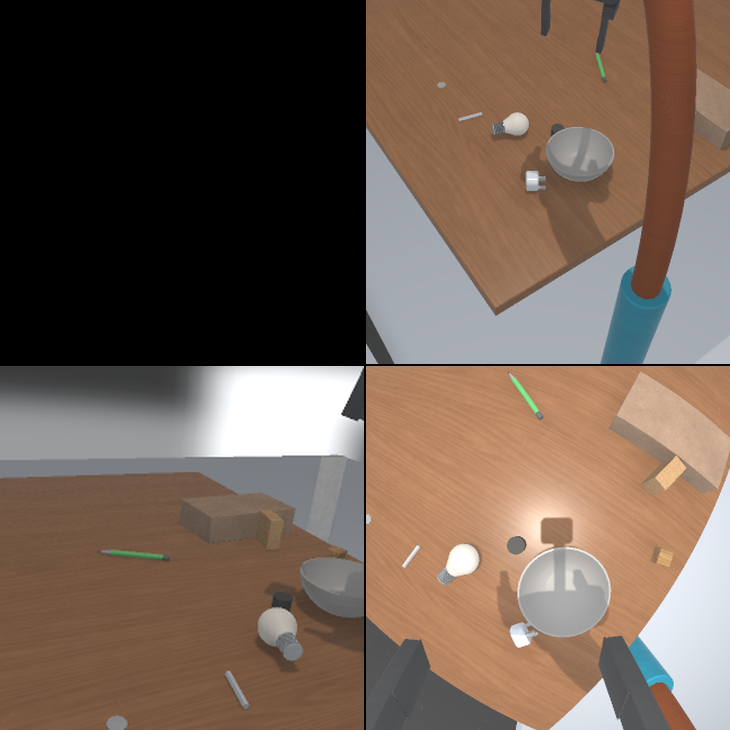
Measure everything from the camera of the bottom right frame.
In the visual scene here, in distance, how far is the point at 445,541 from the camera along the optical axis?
1.312ft

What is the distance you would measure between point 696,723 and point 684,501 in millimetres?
2136

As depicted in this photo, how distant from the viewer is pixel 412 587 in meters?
0.407

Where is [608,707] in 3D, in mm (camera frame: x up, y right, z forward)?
(-1089, 438, 1320)

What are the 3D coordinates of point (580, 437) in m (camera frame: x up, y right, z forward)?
(0.196, 0.061, 0.385)

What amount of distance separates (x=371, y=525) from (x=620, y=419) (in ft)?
1.718

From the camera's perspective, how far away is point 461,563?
0.351 meters

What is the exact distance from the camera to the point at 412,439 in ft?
1.262

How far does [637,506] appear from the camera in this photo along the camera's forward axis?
394 millimetres

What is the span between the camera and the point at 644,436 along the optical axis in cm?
33.9

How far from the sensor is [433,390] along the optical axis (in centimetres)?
37.6

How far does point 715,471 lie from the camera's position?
1.087ft

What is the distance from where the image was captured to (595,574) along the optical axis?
377 mm

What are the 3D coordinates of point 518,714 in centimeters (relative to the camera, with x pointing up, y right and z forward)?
(-37.0, -5.8, 42.8)
